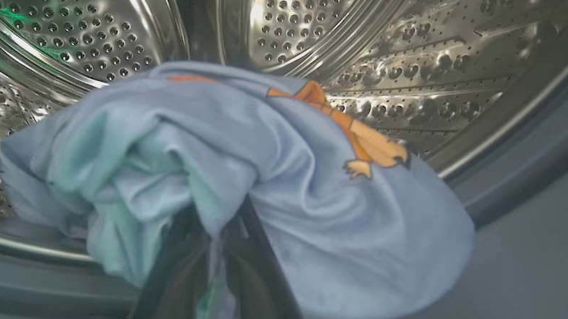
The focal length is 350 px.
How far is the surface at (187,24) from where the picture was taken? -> roughly 34.8 cm
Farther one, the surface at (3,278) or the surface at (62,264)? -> the surface at (62,264)
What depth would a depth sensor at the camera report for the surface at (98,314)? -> roughly 14.2 cm
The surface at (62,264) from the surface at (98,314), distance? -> roughly 3.0 cm
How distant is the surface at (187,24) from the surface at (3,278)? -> roughly 29.1 cm
